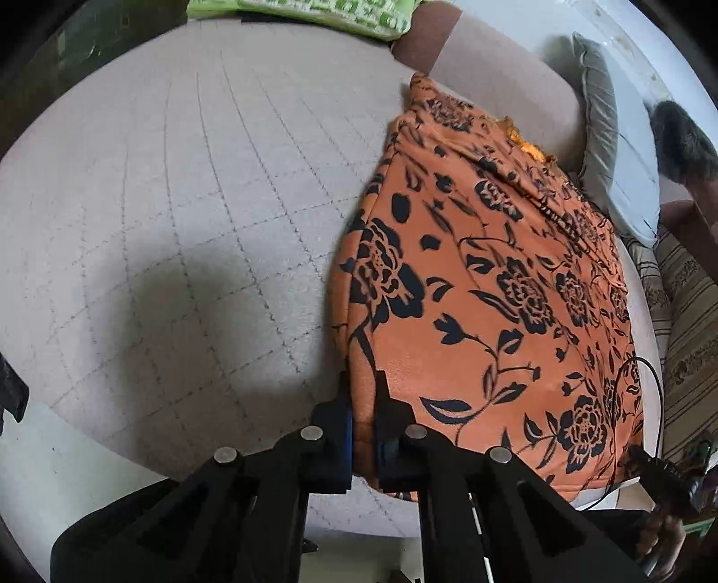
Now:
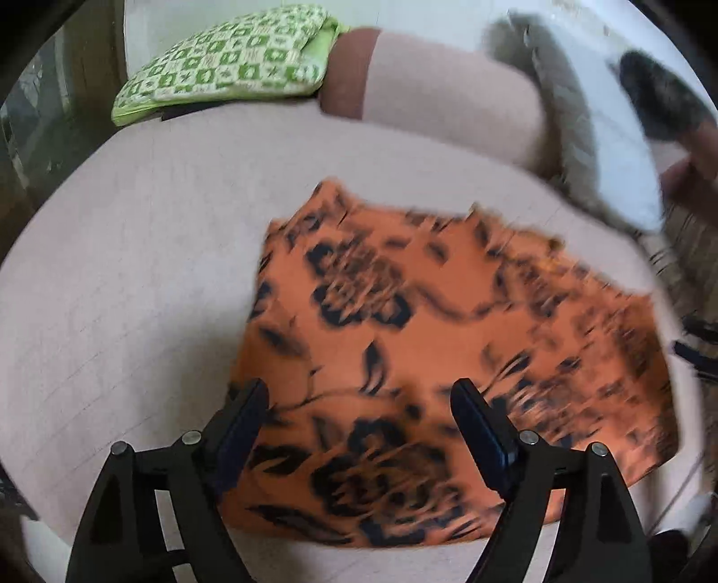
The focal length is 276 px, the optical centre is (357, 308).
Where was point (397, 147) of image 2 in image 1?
hidden
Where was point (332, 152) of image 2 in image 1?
hidden
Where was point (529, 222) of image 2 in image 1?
hidden
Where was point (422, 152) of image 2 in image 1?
hidden
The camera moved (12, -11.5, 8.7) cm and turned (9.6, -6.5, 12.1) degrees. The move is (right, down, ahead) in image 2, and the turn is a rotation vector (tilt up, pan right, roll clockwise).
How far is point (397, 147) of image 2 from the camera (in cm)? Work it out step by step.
In image 1: hidden, so can't triangulate
Estimated depth ≈ 35.9 cm
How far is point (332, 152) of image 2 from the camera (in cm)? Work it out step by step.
In image 1: hidden, so can't triangulate
Estimated depth ≈ 31.5 cm
